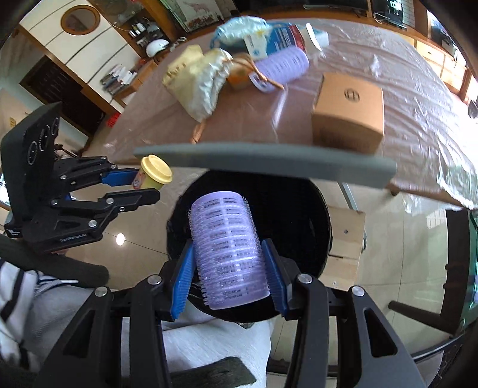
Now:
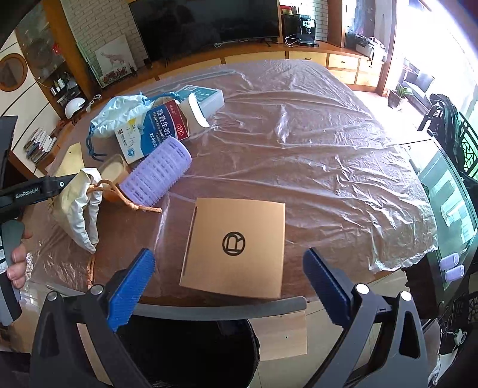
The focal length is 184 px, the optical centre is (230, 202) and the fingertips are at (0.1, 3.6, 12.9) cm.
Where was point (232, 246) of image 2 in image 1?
[351, 96]
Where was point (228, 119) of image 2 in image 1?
[332, 52]
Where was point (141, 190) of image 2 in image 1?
[272, 71]
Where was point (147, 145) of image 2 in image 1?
[271, 50]
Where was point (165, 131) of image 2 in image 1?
[288, 43]
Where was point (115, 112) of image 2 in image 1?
[241, 26]
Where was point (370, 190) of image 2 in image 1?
[439, 130]
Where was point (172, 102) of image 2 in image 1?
[294, 26]
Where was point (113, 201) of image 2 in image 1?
[234, 83]
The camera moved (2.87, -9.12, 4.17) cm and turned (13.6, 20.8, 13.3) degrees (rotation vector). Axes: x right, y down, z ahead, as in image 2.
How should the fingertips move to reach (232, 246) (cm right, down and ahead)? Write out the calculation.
In image 1: (351, 96)
Lens distortion: too large to triangulate
Estimated depth ~ 10.0 cm
Right of the camera = (x - centre x) * depth / focal length = (232 - 230) * 10.0 / 184 = 0.1 cm
Down from the camera = (y - centre y) * depth / focal length = (246 - 202) * 10.0 / 184 = 2.4 cm
From the fingertips = (right, down, depth) - fingertips = (0.1, 2.4, 10.0) - (0.1, 3.6, 12.9) = (0.0, -1.2, -2.9) cm
Between the fingers? no
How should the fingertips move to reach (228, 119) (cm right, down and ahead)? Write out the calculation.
In image 1: (332, 52)
Lens distortion: too large to triangulate
Estimated depth ~ 22.8 cm
Right of the camera ~ -0.3 cm
Down from the camera ~ -11.1 cm
From the fingertips = (right, down, depth) - fingertips = (-0.3, -11.1, 22.8) - (0.1, 3.6, 12.9) = (-0.4, -14.7, 9.9) cm
Between the fingers? no
